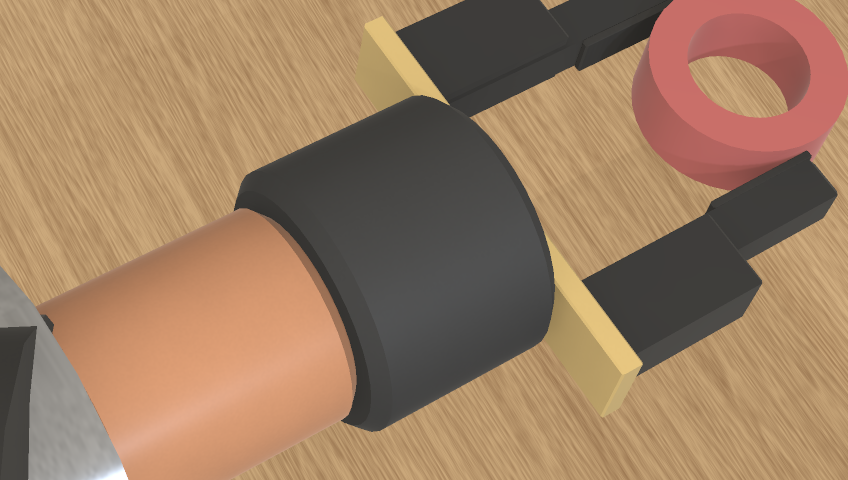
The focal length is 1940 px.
depth of point (88, 354): 405 millimetres
true distance point (541, 413) to point (686, 196): 240 millimetres
distance from camera to point (686, 196): 1661 millimetres
depth at point (666, 106): 481 millimetres
nearest to cam (point (113, 288)|point (541, 413)): Point (113, 288)
further back: point (523, 228) or point (392, 11): Point (392, 11)
